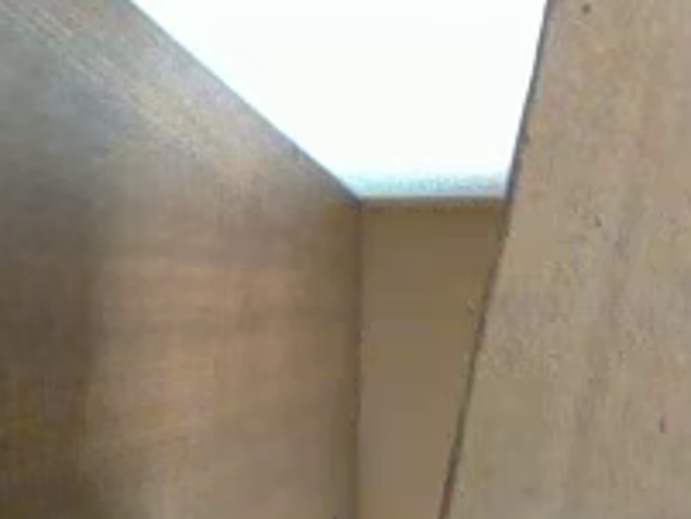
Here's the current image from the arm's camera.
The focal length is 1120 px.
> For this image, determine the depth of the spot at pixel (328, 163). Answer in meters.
Around 0.746 m.
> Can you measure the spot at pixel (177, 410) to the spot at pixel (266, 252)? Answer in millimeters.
Somewhere around 168 mm.
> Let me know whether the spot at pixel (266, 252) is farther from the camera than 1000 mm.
no
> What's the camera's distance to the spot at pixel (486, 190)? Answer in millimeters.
Around 891 mm.
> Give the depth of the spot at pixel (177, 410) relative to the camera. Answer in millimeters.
Approximately 419 mm.
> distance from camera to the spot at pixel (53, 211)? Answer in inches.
It's 12.0 in away.
